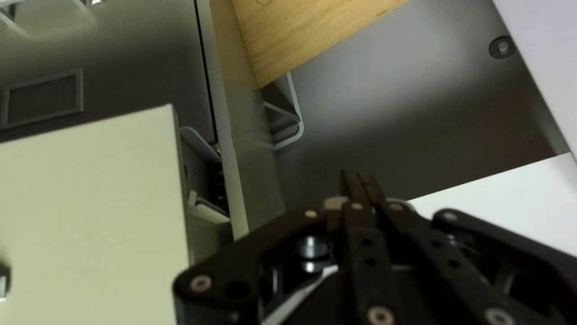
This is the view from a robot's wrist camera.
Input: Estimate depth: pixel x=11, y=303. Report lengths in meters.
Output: 0.184 m
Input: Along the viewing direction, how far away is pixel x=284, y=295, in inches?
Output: 4.4 in
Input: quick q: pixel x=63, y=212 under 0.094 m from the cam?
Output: no
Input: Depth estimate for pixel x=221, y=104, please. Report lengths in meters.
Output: 0.334 m
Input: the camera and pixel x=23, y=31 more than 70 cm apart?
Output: no
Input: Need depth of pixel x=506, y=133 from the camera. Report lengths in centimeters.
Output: 96.8 cm
